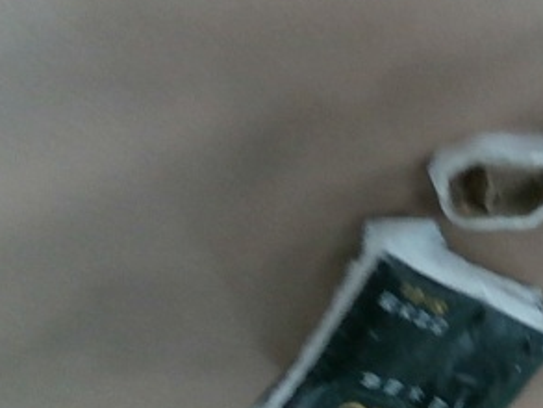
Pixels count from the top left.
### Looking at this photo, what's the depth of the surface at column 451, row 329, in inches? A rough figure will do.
The depth is 7 inches.

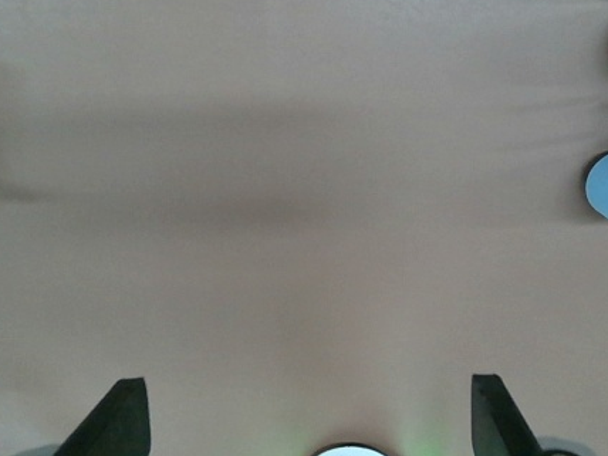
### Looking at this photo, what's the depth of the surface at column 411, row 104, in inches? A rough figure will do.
The depth is 23 inches.

